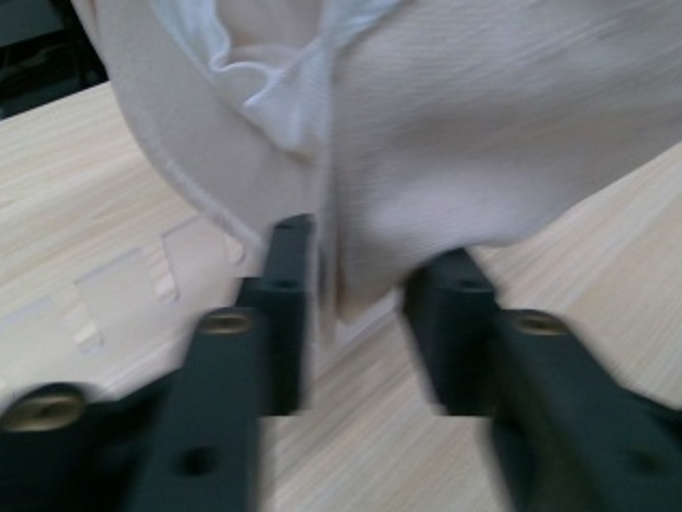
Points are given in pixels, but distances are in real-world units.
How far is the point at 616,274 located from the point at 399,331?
0.440 feet

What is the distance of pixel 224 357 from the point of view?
2.61 inches

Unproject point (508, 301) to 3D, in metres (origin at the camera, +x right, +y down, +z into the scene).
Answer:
(0.091, 0.025, 0.254)

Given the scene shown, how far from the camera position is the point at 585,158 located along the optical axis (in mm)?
88

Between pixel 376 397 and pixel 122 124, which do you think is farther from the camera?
pixel 122 124

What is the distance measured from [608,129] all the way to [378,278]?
50 mm

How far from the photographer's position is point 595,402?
5.8cm

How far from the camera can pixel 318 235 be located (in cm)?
9.5

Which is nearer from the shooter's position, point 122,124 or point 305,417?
point 305,417

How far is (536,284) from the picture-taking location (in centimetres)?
26.4

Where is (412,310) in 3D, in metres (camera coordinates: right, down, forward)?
(0.015, 0.012, 0.100)

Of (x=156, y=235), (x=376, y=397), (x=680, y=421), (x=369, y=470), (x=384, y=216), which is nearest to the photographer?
(x=680, y=421)

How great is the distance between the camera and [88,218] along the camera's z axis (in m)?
0.298

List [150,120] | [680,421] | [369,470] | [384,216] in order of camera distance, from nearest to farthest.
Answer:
[680,421] < [384,216] < [150,120] < [369,470]

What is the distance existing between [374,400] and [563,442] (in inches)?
6.75

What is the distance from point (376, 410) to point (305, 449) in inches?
1.43

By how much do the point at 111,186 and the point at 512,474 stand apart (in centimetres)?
32.1

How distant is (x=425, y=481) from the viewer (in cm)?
19.5

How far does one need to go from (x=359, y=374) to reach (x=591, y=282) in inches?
5.69

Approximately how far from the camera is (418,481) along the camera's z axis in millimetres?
195

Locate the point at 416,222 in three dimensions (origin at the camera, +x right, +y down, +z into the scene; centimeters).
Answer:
(1.4, -0.6, 9.0)

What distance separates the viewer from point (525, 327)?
7.6 centimetres

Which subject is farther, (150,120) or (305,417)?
(305,417)
